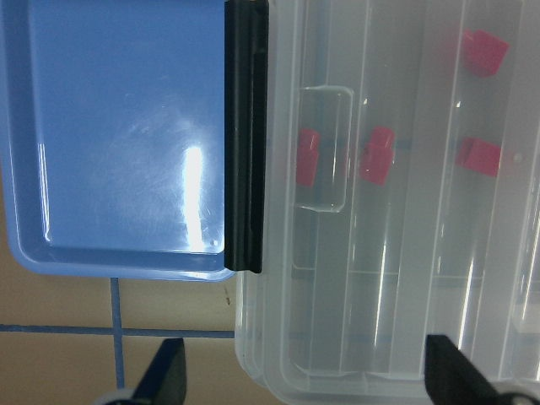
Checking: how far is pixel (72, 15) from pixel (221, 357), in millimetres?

426

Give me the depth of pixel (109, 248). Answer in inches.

18.3

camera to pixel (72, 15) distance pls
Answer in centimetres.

41.2

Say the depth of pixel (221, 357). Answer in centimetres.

49.1

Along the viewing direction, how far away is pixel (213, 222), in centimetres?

45.5

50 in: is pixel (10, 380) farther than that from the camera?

No.

